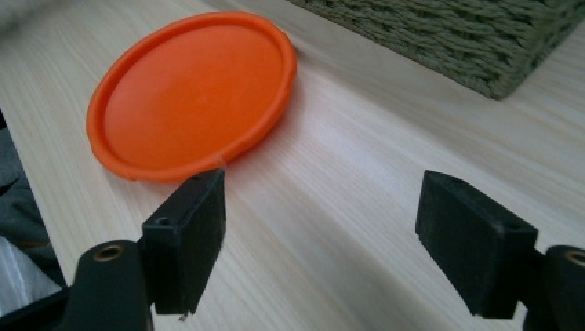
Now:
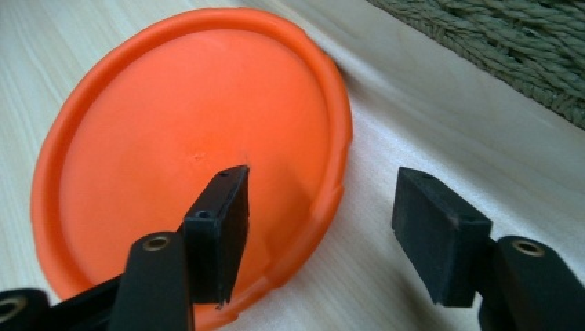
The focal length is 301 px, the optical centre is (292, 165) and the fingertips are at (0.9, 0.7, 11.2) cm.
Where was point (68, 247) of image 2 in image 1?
[111, 147]
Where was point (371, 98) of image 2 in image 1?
[314, 62]
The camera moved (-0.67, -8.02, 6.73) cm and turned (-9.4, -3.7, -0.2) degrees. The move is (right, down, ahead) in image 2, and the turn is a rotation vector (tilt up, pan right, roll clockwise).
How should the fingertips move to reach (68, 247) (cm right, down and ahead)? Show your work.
In image 1: (111, 147)
Lens distortion: small
Corrected for the turn = (111, 147) rotated by (9.4, 3.7, 0.2) degrees = (133, 97)
Disparity in y = 97 - 247 = -150 px
Pixels from centre = 97 - 165 = -68 px
Depth = (focal length * move down - pixels from centre * move ahead) / disparity = (301 * (-8.02) - (-68) * 6.73) / (-150) = (-2414.02 - (-457.64)) / (-150) = -1956.38 / (-150) = 13.0 cm
Right of the camera = (x - centre x) * depth / focal length = (68 - 292) * 13.0 / 301 = -9.7 cm
Down from the camera = (y - centre y) * depth / focal length = (247 - 165) * 13.0 / 301 = 3.5 cm
Offset = (right, down, depth) - fingertips = (-9.7, 3.5, 13.0) - (0.9, 0.7, 11.2) = (-10.6, 2.8, 1.8) cm
Between the fingers? no
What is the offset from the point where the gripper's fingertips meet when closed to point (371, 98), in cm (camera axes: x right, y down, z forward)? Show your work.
In image 1: (314, 62)
Lens distortion: small
Corrected for the turn = (314, 62) rotated by (9.4, 3.7, 0.2) degrees = (337, 2)
Disparity in y = 2 - 98 = -96 px
Pixels from centre = 2 - 165 = -163 px
Depth = (focal length * move down - pixels from centre * move ahead) / disparity = (301 * (-8.02) - (-163) * 6.73) / (-96) = (-2414.02 - (-1096.99)) / (-96) = -1317.03 / (-96) = 13.7 cm
Right of the camera = (x - centre x) * depth / focal length = (371 - 292) * 13.7 / 301 = 3.6 cm
Down from the camera = (y - centre y) * depth / focal length = (98 - 165) * 13.7 / 301 = -3.0 cm
Offset = (right, down, depth) - fingertips = (3.6, -3.0, 13.7) - (0.9, 0.7, 11.2) = (2.7, -3.7, 2.5) cm
Between the fingers? no
